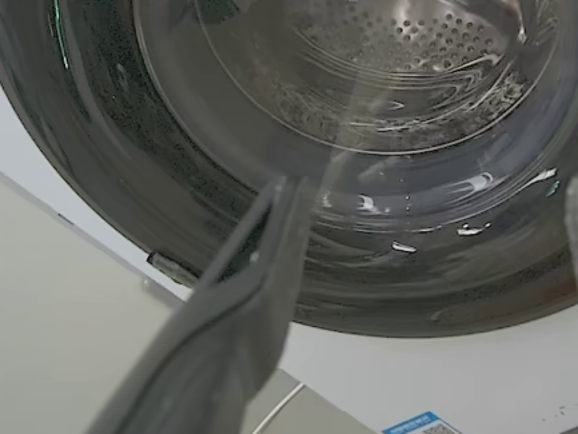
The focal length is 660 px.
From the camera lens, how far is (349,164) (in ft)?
1.753

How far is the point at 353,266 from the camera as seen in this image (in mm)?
540

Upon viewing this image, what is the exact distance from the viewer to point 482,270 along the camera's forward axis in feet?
1.636

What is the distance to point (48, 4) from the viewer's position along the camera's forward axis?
44.1 centimetres

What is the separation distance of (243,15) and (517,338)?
0.372 meters

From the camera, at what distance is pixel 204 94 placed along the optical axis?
1.648ft

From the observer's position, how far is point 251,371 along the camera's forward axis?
3.63 inches

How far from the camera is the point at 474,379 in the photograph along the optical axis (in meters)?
0.644

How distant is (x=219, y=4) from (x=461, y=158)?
0.686 feet

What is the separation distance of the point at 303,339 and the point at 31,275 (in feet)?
3.042

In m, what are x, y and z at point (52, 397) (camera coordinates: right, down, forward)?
(-0.424, 0.325, 1.339)

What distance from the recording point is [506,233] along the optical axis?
0.476 meters

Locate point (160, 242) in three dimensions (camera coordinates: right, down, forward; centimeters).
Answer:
(-9.9, 1.8, 55.5)

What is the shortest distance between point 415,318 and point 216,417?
1.574ft

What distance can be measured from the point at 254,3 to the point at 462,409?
46.2cm

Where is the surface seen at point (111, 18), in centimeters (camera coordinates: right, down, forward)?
(-11.6, -13.2, 45.4)

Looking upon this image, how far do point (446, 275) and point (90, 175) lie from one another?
28.1 centimetres

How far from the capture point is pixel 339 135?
52.3 centimetres
